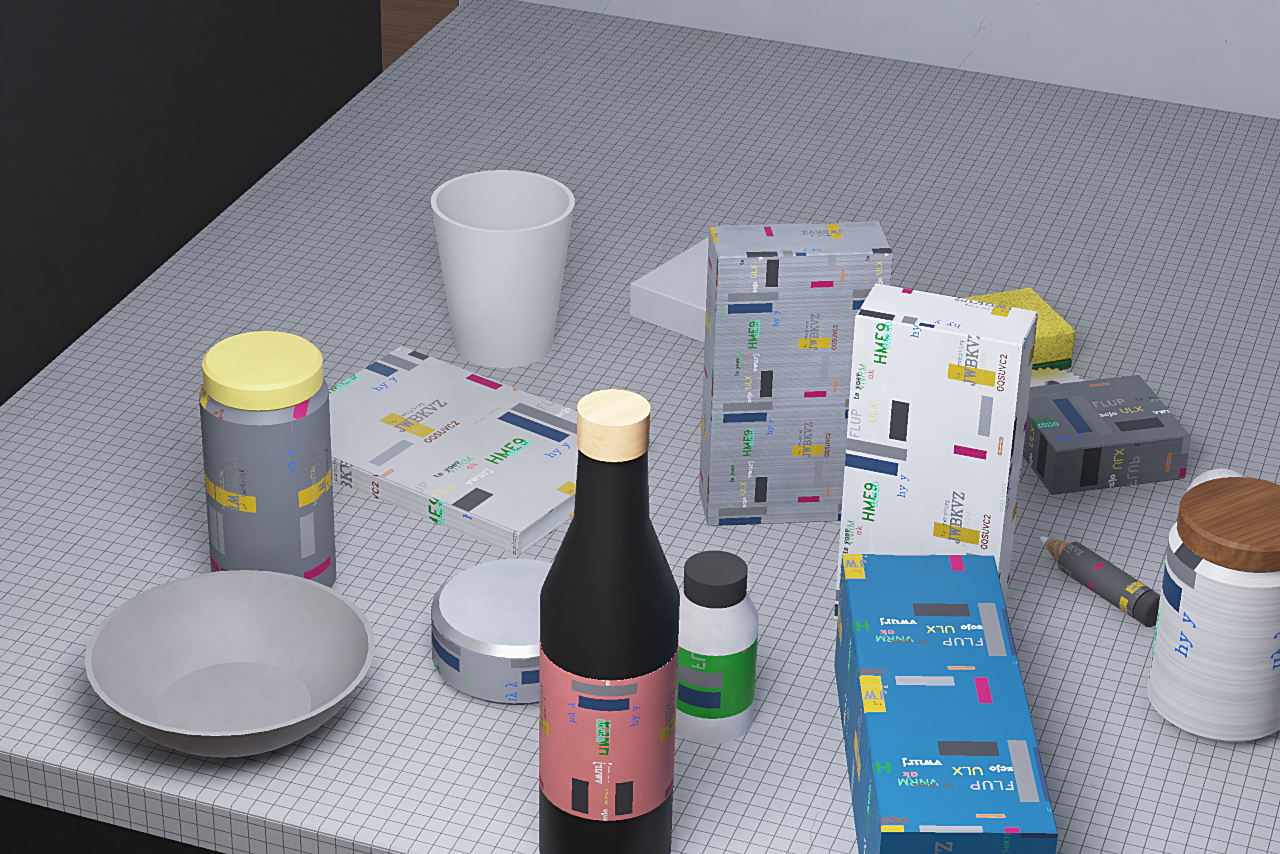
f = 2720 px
What's the overall length of the jar at column 268, row 456 (meters)? Answer: 0.12 m.
I'm about to grab the jar at column 268, row 456. How wide is it (meters)? Answer: 0.06 m.
What's the camera depth reading for the can (meters)? Answer: 1.32 m.
Give me the depth of the jar at column 268, row 456. Measure in meters. Answer: 1.33 m.
